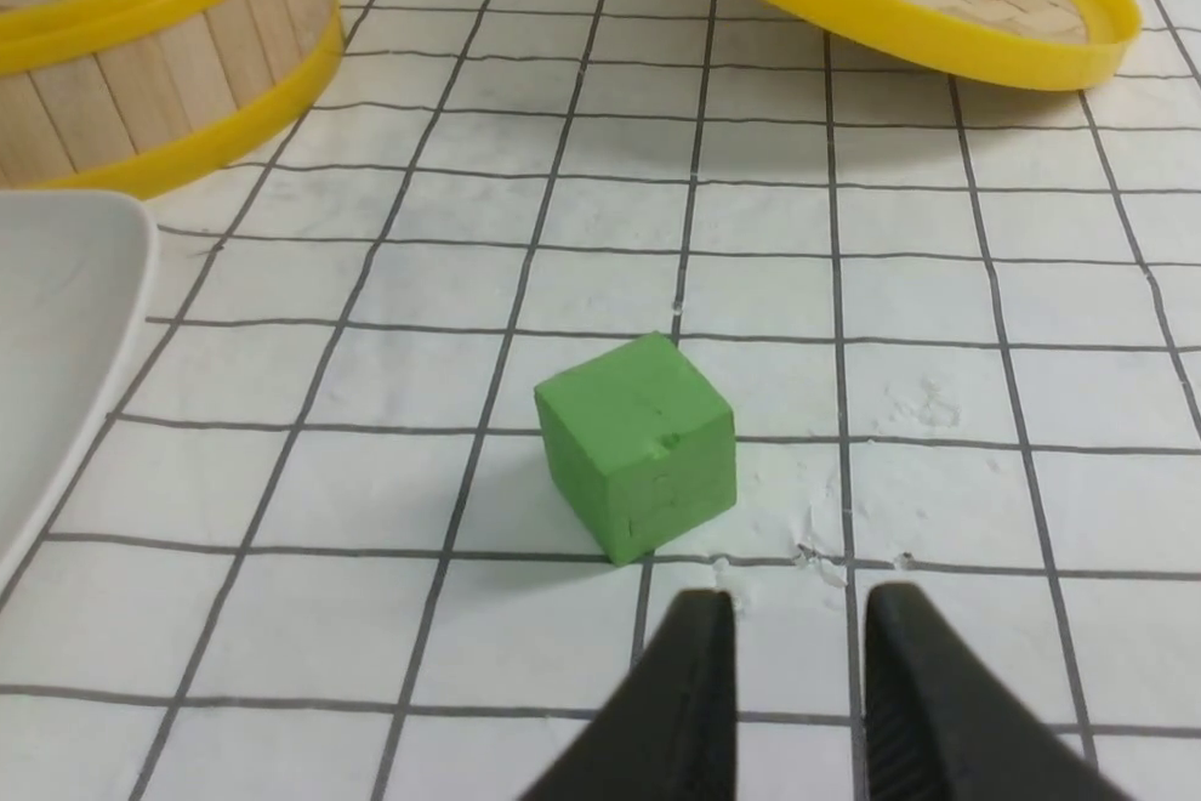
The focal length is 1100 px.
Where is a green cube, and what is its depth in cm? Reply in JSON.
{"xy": [639, 446], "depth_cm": 24.3}
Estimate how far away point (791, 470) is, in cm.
28.6
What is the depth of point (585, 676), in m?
0.242
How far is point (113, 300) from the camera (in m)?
0.301
